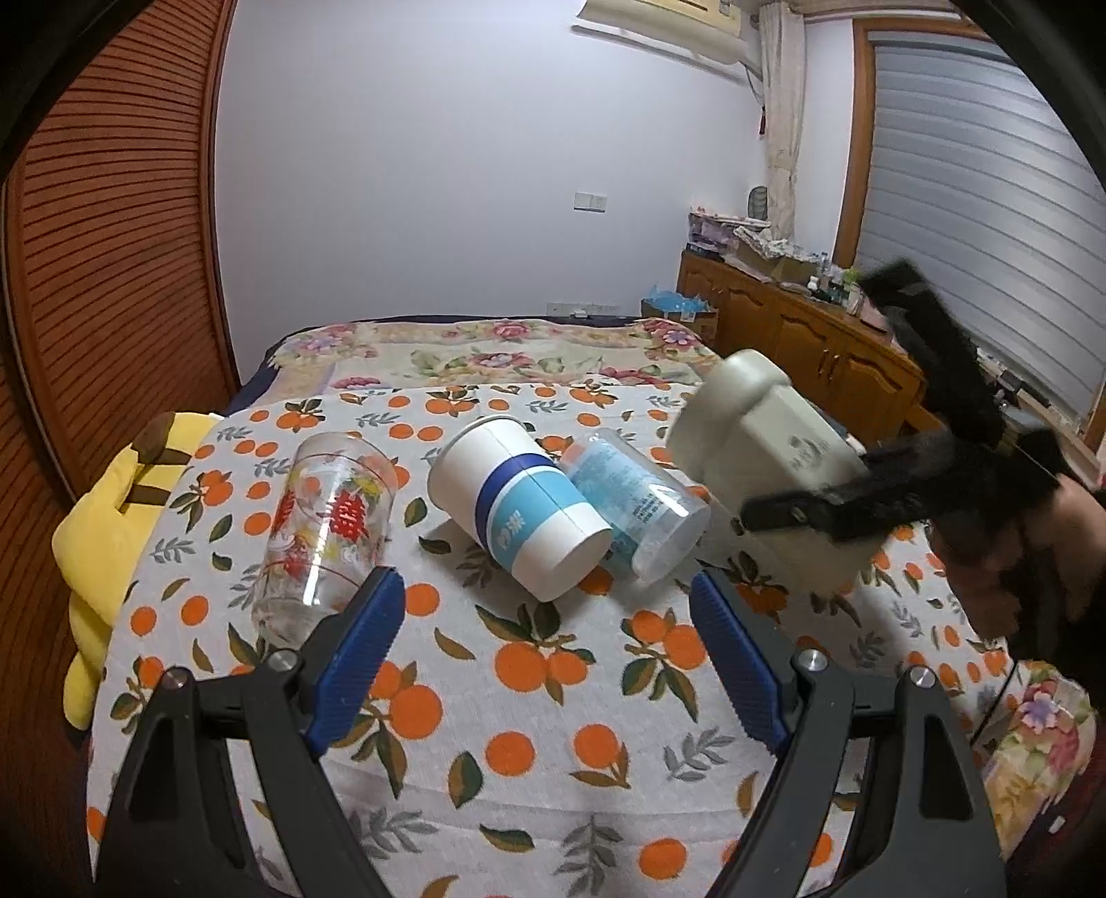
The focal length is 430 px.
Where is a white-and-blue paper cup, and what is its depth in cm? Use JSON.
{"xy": [493, 478], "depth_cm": 20.8}
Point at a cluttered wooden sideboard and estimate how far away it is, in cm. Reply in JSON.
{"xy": [850, 369], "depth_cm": 122.5}
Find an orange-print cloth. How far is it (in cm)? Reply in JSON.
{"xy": [566, 747], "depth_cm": 15.0}
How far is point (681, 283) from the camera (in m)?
2.183
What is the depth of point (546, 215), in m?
1.849
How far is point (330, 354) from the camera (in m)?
1.014
